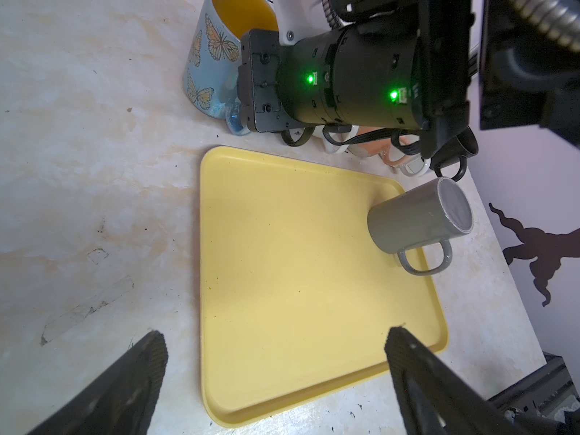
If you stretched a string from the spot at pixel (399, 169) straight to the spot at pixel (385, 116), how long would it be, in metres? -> About 0.420 metres.
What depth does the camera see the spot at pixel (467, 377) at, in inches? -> About 16.4 inches.
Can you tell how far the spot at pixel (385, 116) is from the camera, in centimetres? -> About 13.2 centimetres.
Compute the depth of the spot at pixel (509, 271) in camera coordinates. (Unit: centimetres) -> About 62.0 centimetres.
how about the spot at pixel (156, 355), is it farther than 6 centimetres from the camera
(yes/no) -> Yes.
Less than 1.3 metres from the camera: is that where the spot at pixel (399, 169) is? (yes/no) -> Yes.
